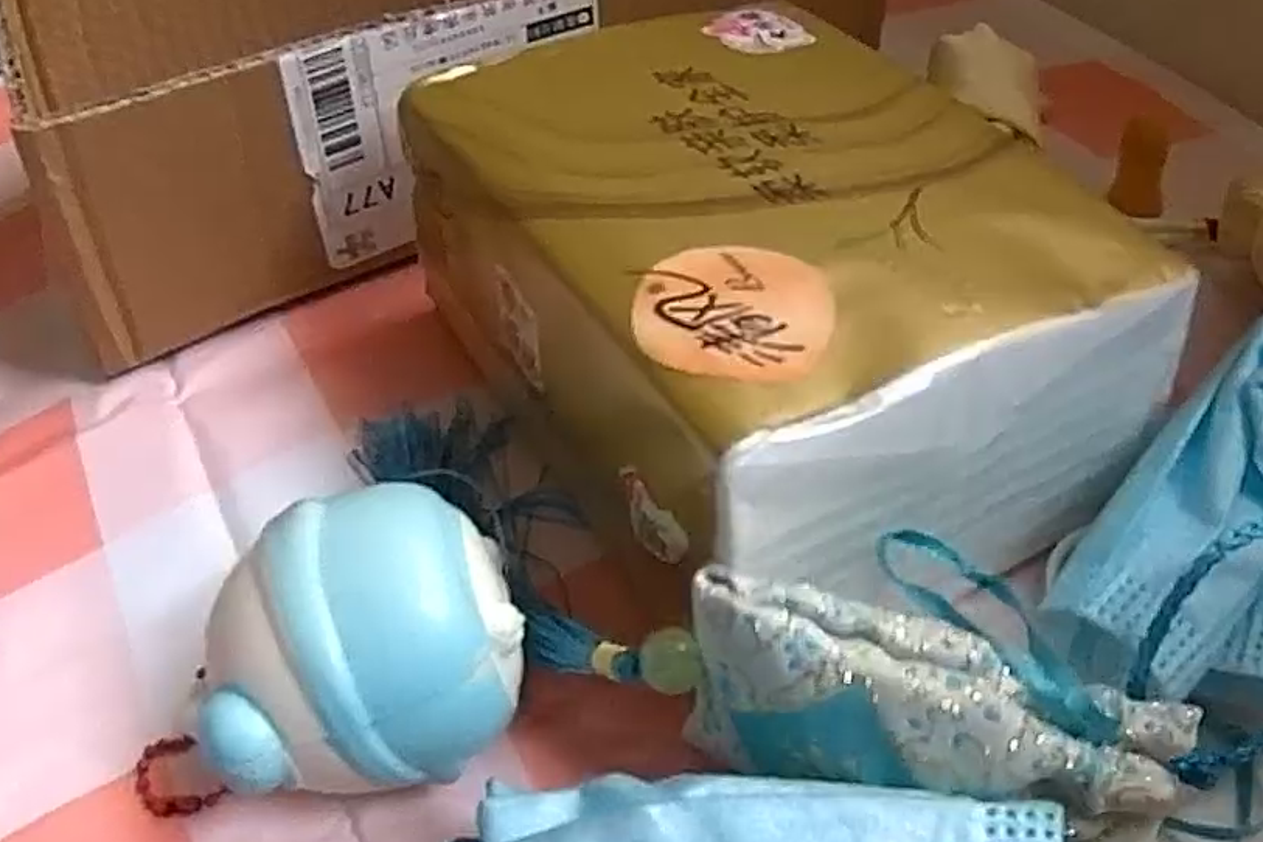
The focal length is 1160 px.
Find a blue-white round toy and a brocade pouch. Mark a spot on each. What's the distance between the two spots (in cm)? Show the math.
Blue-white round toy: at (365, 657), depth ≈ 15.2 cm
Brocade pouch: at (904, 695), depth ≈ 14.5 cm
Difference in the image plane ≈ 7.2 cm
Depth difference = 15.2 - 14.5 = 0.7 cm
Straight-line distance = sqrt(difference in the image plane^2 + depth difference^2) = sqrt(7.2^2 + 0.7^2) = 7.2 cm
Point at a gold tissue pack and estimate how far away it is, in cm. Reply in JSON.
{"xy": [779, 274], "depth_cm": 16.8}
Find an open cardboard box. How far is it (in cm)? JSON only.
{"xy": [407, 72], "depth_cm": 22.8}
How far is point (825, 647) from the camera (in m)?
0.145
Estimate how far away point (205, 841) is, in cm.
17.1
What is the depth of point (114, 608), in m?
0.200
